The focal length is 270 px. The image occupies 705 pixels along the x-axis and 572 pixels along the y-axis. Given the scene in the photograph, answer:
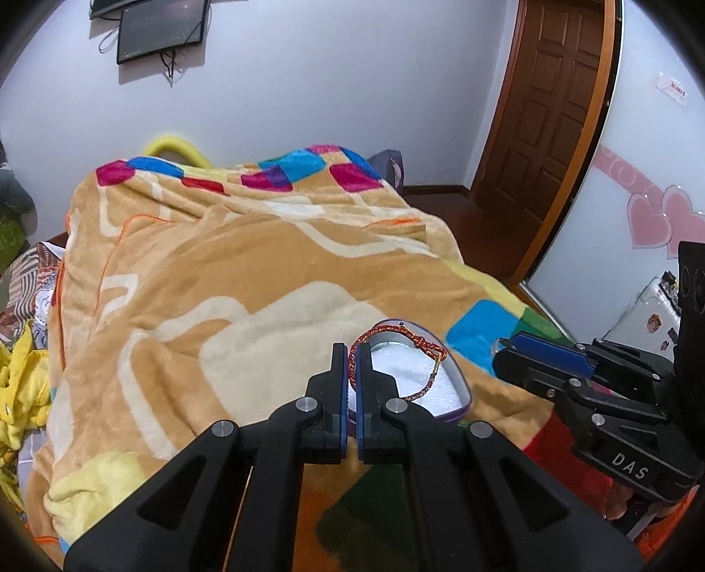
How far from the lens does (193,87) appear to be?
0.785 meters

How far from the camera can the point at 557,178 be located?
4.064 feet

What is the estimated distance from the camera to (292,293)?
0.829 feet

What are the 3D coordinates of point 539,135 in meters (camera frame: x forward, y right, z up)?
(1.249, 1.211, 0.961)

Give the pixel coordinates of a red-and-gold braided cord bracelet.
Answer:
(399, 357)

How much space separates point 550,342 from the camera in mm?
128

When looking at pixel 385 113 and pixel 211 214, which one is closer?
pixel 211 214

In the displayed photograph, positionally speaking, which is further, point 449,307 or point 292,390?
point 449,307

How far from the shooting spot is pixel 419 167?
1.707 metres

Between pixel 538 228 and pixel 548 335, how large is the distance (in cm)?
162.6

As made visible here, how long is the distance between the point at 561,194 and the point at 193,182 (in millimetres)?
1219

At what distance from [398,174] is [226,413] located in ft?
4.546

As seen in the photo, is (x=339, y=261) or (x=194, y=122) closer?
(x=339, y=261)

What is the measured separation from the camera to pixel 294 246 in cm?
28.7

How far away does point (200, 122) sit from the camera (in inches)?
36.17

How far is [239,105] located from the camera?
0.954 meters

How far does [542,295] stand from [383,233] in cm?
103.6

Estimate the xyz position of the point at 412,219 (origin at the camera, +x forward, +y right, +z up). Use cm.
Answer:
(49.2, 11.1, 12.0)
